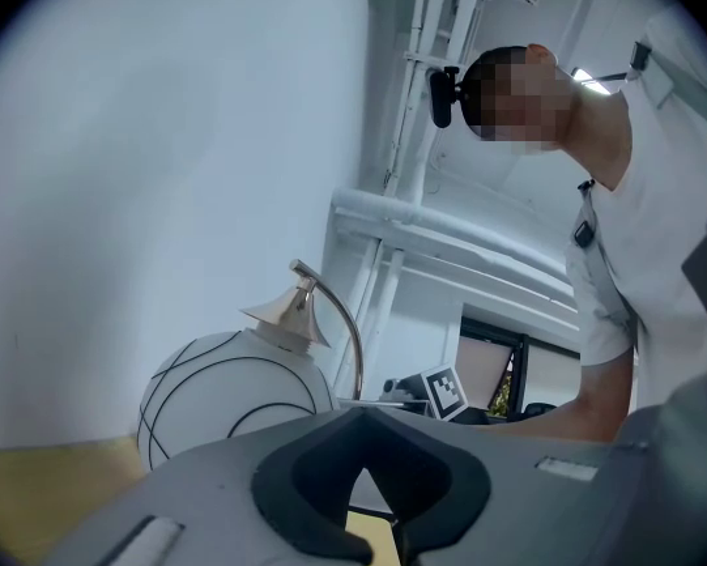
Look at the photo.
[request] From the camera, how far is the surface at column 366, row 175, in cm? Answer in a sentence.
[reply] In camera coordinates, the surface at column 366, row 175 has a depth of 172.8 cm.
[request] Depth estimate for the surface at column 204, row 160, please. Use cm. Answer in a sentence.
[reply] From where the picture was taken, the surface at column 204, row 160 is about 34.3 cm away.
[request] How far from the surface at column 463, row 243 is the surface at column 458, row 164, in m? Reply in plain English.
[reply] Straight-line distance, the surface at column 458, row 164 to the surface at column 463, row 243: 1.279 m.
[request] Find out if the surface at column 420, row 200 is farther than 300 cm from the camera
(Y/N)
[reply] N
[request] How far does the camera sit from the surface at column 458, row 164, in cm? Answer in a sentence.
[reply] The camera sees the surface at column 458, row 164 at a depth of 184.6 cm.
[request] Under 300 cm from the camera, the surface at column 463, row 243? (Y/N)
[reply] Y
